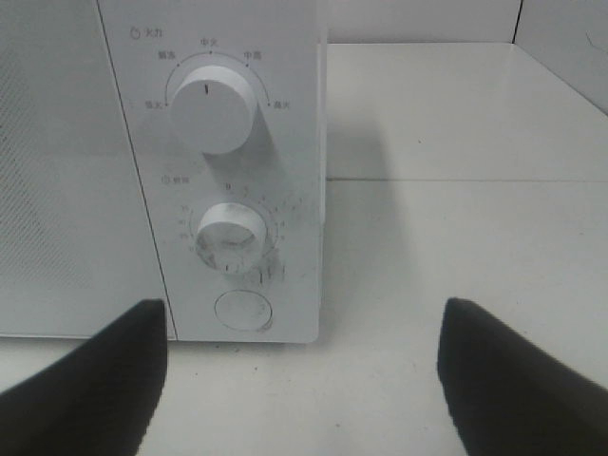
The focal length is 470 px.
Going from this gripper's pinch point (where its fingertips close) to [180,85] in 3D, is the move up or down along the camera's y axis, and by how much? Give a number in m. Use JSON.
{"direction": "up", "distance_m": 0.086}

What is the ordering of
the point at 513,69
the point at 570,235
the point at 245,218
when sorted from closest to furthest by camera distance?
the point at 245,218 → the point at 570,235 → the point at 513,69

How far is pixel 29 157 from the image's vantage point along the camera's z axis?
24.8 cm

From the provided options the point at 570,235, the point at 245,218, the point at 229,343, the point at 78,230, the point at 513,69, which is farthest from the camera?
the point at 513,69

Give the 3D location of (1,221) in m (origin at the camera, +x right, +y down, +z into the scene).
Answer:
(-0.172, 0.007, 0.272)

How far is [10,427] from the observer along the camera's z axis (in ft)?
0.213

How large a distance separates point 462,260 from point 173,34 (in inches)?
12.05

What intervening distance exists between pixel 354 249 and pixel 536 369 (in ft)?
1.122

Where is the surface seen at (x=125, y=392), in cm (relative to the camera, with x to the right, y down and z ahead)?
(-3.5, 3.6, 9.4)

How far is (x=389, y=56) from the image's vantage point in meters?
0.966

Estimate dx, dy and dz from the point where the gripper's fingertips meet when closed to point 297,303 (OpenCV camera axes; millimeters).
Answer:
(-4, 27, 172)

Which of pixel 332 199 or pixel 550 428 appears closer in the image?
pixel 550 428

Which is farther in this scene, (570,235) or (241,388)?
(570,235)

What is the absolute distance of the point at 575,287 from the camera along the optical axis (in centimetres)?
38.4

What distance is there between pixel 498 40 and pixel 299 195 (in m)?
0.951

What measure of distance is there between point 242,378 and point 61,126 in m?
0.187

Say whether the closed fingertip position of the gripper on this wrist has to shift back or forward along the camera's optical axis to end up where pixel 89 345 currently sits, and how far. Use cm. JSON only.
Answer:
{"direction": "back", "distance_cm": 2.8}

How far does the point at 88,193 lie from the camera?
0.257 metres

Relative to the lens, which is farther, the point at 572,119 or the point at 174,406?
the point at 572,119

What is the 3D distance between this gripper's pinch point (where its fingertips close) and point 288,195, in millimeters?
135

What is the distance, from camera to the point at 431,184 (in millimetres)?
524

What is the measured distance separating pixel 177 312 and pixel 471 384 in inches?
9.14

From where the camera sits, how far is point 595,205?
0.485 m

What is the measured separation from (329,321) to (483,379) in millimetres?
261

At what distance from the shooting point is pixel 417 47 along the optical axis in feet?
3.350

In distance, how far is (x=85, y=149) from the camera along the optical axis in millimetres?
243

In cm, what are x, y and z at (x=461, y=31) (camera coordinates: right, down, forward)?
(33.5, -37.9, 101.9)
